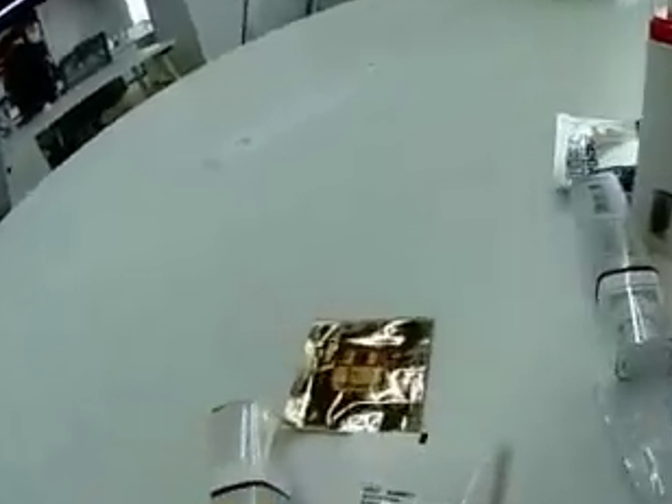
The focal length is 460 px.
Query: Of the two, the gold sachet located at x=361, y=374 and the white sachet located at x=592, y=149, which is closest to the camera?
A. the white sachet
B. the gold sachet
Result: B
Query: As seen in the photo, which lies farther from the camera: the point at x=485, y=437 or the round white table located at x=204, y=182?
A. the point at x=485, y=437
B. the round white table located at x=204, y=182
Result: B
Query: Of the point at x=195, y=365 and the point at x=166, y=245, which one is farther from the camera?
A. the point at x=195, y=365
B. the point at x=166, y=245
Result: B
